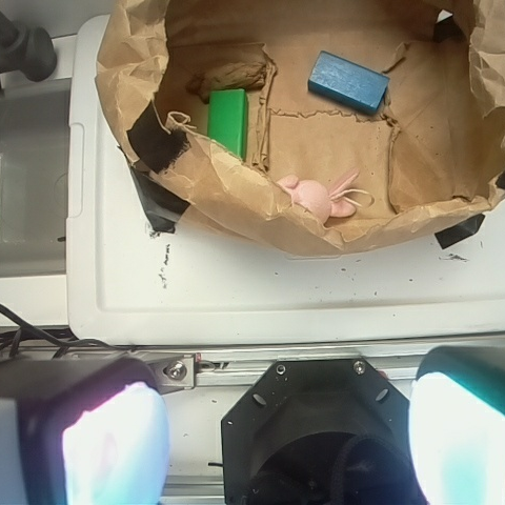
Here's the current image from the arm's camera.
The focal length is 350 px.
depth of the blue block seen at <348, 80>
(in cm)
28.1
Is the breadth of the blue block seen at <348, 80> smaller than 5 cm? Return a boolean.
True
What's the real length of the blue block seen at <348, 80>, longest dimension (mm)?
63
